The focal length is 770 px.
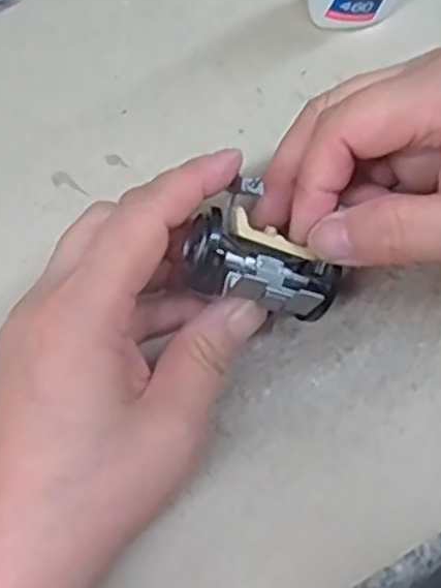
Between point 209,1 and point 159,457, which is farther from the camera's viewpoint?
point 209,1

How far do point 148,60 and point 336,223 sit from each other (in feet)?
0.372

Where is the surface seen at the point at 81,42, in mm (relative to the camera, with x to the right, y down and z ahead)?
(-55, -99, 300)

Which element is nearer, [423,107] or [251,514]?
[423,107]

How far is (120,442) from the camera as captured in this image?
0.678 ft

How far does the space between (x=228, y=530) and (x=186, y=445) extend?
2.48 inches

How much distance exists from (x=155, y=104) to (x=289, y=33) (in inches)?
2.41

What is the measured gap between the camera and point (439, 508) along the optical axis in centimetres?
26.9

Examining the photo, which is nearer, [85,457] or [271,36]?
[85,457]

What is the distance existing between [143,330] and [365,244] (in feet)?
0.269

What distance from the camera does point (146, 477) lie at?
0.689 feet

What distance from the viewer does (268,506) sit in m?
0.266

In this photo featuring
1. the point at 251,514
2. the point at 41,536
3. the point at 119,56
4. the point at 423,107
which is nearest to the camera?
the point at 41,536

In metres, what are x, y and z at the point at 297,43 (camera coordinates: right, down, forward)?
(0.031, -0.099, 0.304)

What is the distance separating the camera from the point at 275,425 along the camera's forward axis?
27.0 cm

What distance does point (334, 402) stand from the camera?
0.895ft

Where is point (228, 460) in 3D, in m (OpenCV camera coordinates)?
(0.003, 0.057, 0.268)

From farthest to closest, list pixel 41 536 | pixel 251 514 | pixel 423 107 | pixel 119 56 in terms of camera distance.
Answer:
pixel 119 56, pixel 251 514, pixel 423 107, pixel 41 536

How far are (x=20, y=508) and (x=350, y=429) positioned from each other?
12.0 cm

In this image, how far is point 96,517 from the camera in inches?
7.98

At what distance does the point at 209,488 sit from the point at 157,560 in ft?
0.097

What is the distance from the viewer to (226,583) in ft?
0.859

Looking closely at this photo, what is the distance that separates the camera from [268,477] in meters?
0.267
